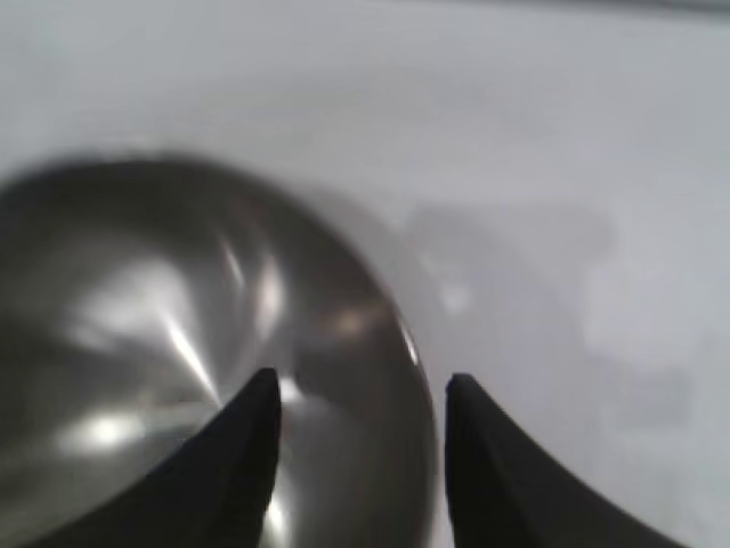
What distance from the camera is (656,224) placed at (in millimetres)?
265

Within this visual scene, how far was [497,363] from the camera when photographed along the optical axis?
0.28 m

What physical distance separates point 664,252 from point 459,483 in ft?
0.65

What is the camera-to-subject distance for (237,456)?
0.09 metres

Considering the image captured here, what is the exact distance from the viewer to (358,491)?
0.29 metres

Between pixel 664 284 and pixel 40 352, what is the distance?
296 millimetres

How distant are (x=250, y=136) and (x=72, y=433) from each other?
0.562ft

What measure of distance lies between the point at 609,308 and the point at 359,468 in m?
0.14

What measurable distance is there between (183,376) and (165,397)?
0.01 metres

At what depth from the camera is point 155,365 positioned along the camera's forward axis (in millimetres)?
297

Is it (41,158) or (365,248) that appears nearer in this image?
(365,248)

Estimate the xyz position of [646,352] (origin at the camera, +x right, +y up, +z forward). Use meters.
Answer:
(0.123, -0.040, 0.261)

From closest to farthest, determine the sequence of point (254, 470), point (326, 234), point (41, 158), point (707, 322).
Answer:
point (254, 470) → point (707, 322) → point (326, 234) → point (41, 158)

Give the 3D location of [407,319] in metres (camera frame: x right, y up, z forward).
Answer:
(0.019, -0.028, 0.287)

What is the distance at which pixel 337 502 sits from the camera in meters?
0.29

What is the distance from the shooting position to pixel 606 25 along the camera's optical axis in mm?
282

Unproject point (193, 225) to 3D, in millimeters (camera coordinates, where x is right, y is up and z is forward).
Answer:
(-93, 19, 310)

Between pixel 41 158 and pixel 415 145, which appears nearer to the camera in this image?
pixel 415 145

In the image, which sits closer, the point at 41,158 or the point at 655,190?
the point at 655,190

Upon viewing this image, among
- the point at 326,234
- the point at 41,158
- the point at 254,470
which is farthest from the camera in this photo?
the point at 41,158

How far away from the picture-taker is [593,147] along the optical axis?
27.4cm

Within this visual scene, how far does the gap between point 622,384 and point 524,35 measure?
0.566ft

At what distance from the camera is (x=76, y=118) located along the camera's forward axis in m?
0.34
